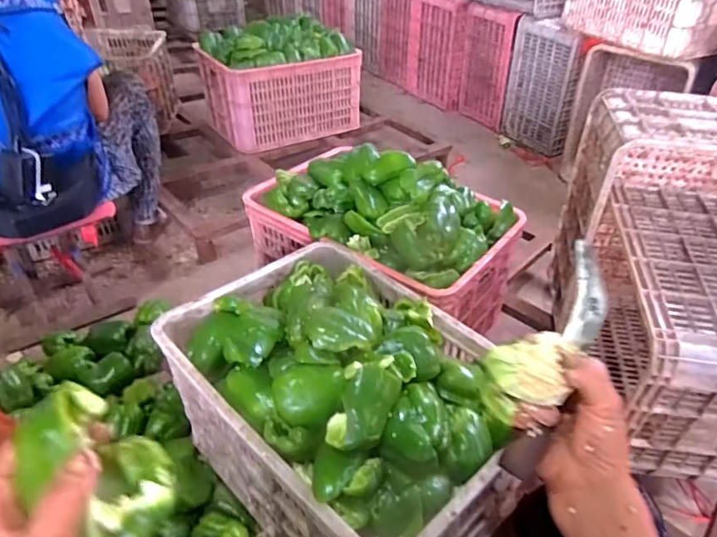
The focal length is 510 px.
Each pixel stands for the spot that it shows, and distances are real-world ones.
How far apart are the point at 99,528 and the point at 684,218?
0.988 m

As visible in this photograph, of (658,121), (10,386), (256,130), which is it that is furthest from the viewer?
(256,130)

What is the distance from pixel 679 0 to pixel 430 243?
1060 mm

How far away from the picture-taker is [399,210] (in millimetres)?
977

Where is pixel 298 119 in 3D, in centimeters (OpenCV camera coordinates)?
(-20.1, -52.7, 189.4)

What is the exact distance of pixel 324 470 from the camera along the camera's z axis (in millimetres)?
584

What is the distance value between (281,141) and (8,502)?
1.706m

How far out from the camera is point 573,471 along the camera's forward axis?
37.8cm

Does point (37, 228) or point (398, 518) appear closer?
point (398, 518)

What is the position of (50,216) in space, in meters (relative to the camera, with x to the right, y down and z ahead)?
(-0.647, -0.107, 1.180)

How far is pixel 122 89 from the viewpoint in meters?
1.431

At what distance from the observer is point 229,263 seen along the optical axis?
1.603 meters

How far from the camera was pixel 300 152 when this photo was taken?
2.021m

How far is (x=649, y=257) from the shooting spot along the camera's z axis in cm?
82.3

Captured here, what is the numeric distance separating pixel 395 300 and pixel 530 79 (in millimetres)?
1373

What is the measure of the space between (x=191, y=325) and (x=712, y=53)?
1564mm

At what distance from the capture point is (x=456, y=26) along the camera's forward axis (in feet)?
6.884

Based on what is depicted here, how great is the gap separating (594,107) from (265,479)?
0.929 meters

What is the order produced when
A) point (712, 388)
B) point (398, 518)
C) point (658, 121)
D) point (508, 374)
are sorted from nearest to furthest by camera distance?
point (508, 374) < point (398, 518) < point (712, 388) < point (658, 121)

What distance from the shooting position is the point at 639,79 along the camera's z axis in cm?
163.2

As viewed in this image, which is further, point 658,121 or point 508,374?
point 658,121

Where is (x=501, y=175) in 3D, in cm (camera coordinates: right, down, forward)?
(54.6, -34.7, 190.0)
